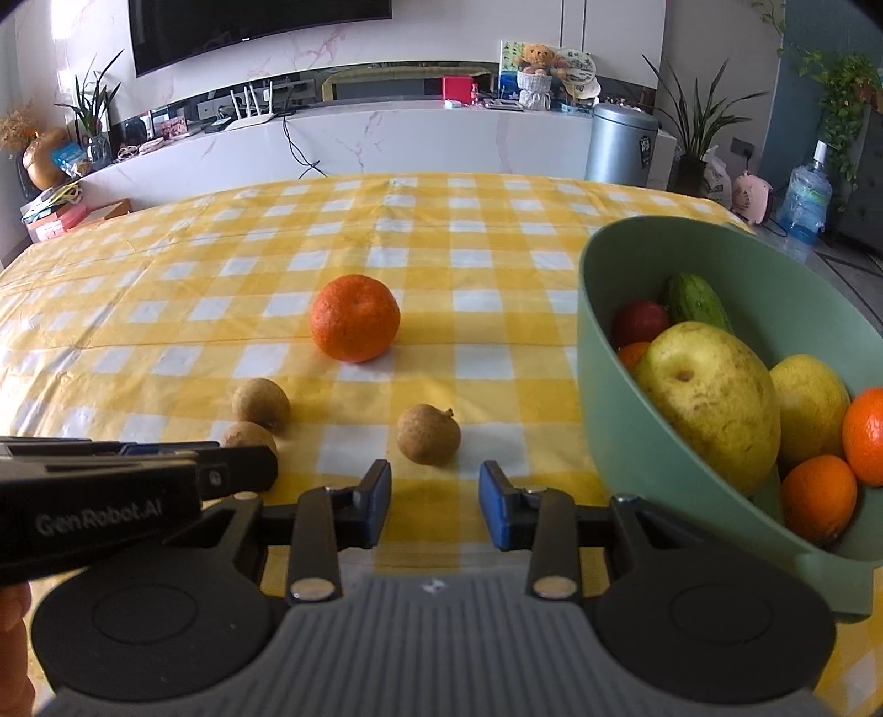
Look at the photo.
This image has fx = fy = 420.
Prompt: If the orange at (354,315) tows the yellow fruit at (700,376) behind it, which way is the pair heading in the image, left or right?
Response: left

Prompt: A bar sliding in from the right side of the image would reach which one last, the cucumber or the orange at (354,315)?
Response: the orange

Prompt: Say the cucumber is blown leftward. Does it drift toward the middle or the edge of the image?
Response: the middle

